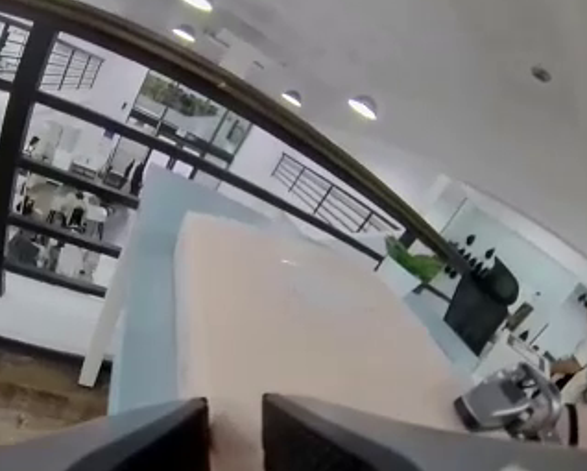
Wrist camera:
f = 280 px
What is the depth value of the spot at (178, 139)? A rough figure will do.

623 centimetres

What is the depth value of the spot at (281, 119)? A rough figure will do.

70 centimetres

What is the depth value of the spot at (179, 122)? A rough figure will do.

608 centimetres

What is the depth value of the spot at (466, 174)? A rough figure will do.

376 centimetres

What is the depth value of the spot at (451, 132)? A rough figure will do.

374 centimetres

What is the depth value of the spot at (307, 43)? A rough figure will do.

448 centimetres

